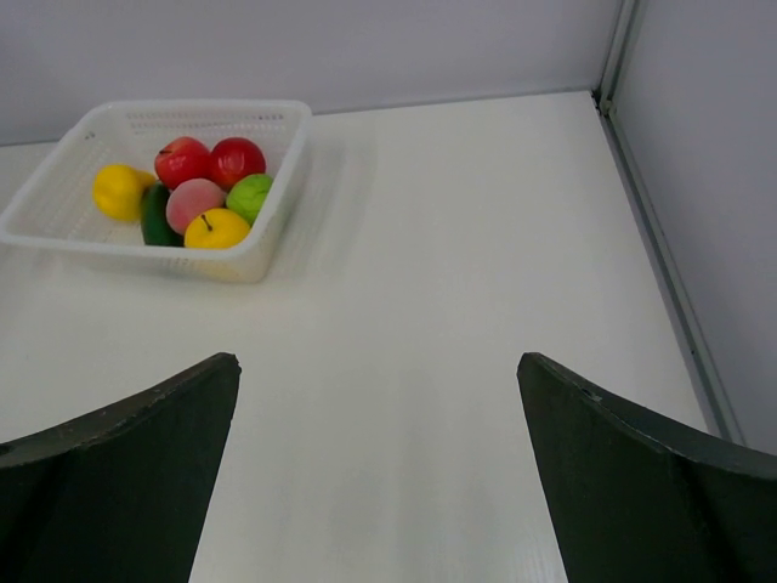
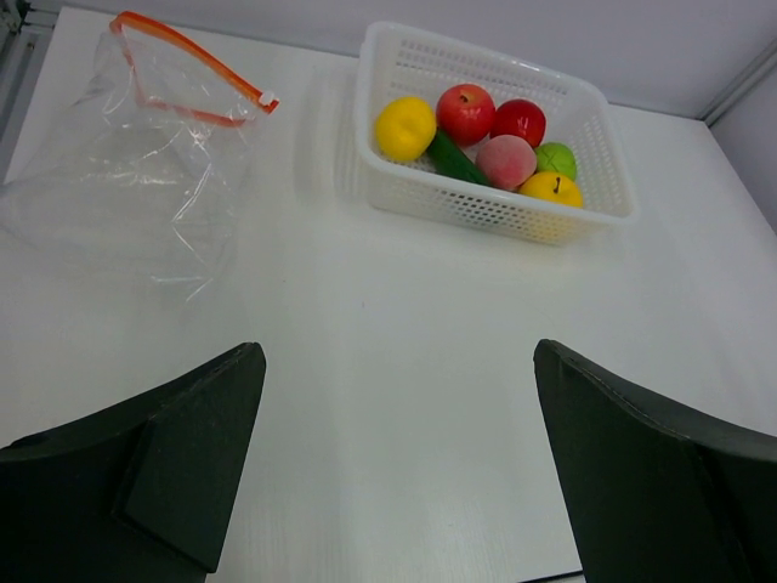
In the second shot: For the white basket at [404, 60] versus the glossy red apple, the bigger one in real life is the white basket.
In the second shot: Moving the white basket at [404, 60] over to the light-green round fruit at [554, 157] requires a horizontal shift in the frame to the right.
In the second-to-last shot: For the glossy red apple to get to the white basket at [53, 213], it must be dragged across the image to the left.
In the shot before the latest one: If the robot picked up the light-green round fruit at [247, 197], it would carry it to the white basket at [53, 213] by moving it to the left in the frame.
